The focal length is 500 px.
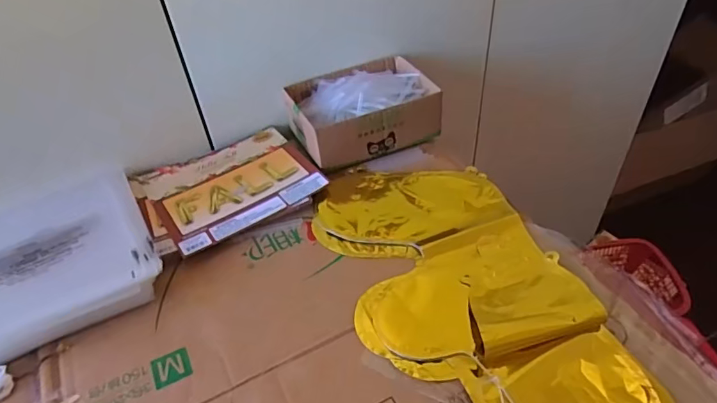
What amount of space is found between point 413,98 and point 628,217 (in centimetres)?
192.8

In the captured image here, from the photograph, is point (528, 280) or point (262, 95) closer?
point (528, 280)

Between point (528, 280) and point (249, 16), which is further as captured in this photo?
point (249, 16)

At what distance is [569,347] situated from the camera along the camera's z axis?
1.444 feet

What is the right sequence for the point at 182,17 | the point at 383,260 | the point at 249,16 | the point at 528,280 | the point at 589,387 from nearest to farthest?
the point at 589,387 < the point at 528,280 < the point at 383,260 < the point at 182,17 < the point at 249,16

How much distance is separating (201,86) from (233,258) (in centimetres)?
25.3

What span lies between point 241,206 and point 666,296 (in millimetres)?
699

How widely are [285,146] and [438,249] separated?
270 mm

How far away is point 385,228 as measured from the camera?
574 millimetres

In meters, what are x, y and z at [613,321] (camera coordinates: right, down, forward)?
(0.242, 0.114, 0.467)

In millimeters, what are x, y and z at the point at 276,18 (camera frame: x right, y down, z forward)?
(-115, -255, 699)

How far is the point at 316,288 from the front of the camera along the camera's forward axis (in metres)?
0.517

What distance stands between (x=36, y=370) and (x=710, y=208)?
7.780ft

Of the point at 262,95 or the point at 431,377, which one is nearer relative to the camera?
the point at 431,377

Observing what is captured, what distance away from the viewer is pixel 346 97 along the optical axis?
0.651m

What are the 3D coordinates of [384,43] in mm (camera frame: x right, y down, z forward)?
(40, -247, 784)

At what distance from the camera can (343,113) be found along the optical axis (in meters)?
0.652

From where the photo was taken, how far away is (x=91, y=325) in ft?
1.597

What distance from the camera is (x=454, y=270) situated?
51.5 cm

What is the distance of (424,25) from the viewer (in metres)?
0.781

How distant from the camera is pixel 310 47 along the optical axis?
747 millimetres

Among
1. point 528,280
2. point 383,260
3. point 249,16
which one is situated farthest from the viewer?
point 249,16

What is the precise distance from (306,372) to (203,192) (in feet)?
0.937
